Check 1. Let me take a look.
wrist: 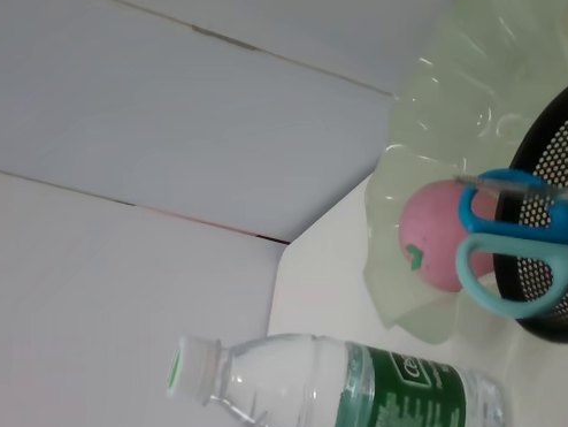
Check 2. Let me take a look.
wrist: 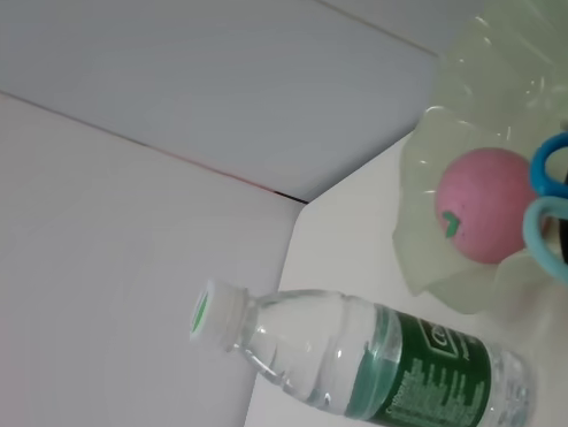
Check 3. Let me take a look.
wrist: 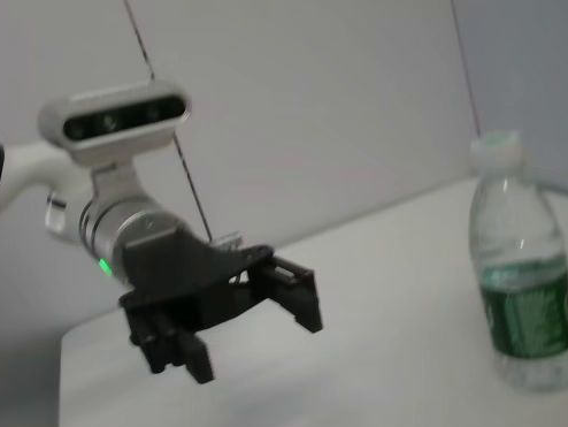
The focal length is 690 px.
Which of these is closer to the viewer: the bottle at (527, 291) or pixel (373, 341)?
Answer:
The bottle at (527, 291).
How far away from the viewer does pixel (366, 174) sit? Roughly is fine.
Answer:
37 inches.
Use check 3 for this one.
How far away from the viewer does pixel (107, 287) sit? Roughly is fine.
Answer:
35 inches.
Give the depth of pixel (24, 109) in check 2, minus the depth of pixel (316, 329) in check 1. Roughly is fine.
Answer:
4 inches.
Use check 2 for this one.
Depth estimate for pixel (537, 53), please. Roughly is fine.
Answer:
17 inches.
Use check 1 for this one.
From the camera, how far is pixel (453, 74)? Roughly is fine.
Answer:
18 inches.
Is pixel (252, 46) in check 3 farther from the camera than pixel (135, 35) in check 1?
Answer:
Yes.
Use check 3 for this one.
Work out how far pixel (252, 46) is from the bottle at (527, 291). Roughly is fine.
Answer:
21 inches.
